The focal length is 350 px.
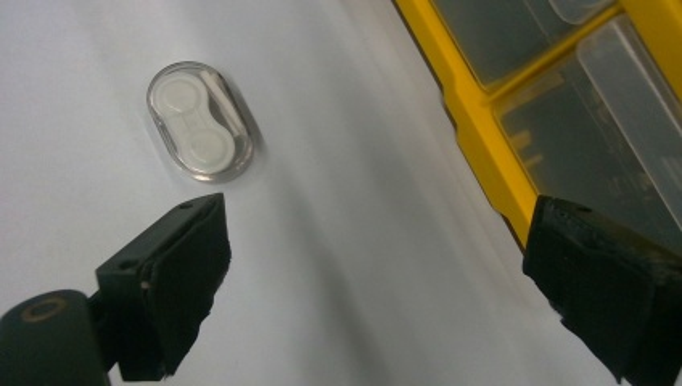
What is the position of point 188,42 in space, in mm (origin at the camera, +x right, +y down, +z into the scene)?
(-87, -87, 201)

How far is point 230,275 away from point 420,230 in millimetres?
110

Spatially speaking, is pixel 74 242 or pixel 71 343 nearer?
pixel 71 343

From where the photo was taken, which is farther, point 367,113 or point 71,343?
point 367,113

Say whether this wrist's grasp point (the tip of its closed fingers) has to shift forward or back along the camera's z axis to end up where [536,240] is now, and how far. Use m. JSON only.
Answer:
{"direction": "back", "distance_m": 0.026}

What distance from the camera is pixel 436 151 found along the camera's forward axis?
0.724ft

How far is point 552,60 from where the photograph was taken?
0.508 feet

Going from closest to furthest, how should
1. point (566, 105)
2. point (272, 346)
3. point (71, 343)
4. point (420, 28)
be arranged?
point (71, 343) → point (566, 105) → point (272, 346) → point (420, 28)

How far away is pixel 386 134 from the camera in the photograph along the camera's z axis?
21.6cm

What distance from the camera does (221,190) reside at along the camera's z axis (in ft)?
0.62

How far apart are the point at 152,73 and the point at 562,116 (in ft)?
0.70

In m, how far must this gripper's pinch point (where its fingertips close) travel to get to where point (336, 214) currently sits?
0.09

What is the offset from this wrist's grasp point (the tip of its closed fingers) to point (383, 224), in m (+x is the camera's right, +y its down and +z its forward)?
(0.016, 0.012, 0.092)

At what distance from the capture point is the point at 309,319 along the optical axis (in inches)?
7.32

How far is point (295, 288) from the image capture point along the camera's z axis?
0.615ft

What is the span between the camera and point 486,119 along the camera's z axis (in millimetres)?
203

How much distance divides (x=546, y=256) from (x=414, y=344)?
0.435 ft

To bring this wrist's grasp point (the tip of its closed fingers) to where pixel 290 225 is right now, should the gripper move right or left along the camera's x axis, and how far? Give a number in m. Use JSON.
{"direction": "left", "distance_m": 0.036}

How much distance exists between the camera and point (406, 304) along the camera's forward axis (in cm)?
19.8

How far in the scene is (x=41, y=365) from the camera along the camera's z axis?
0.158 ft

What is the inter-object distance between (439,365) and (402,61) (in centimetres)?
18.6

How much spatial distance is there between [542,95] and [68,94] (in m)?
0.24

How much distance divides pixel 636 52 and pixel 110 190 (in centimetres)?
23.4

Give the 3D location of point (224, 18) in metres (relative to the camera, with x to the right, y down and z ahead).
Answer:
(-0.069, -0.104, 0.208)

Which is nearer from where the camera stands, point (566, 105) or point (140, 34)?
point (566, 105)

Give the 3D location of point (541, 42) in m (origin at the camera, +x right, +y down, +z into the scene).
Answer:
(0.091, -0.068, 0.157)

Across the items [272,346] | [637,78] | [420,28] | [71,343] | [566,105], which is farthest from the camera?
[420,28]
